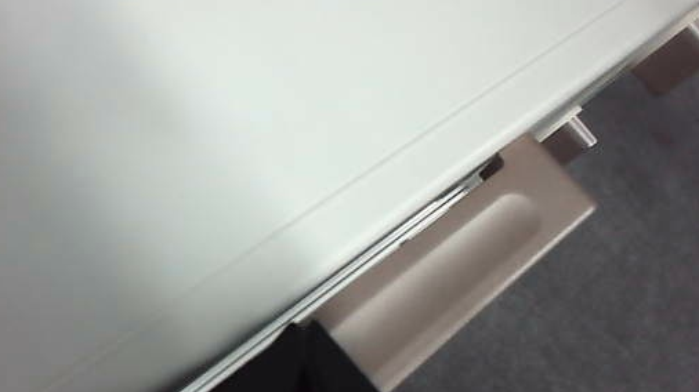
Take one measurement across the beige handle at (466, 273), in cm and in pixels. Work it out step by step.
True size ≈ 2.1 cm
Endpoints: (427, 229), (491, 301)
Apparent size = √((491 − 427)² + (301 − 229)²) = 96 px
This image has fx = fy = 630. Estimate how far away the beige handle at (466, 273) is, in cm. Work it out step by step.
Distance = focal length × true size ÷ apparent size = 630 × 2.1 ÷ 96 = 13.8 cm
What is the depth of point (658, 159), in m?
0.429
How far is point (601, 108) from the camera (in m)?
0.436
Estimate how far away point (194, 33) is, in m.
0.121
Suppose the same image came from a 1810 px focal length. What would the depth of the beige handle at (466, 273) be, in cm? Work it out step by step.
Distance = focal length × true size ÷ apparent size = 1810 × 2.1 ÷ 96 = 39.6 cm
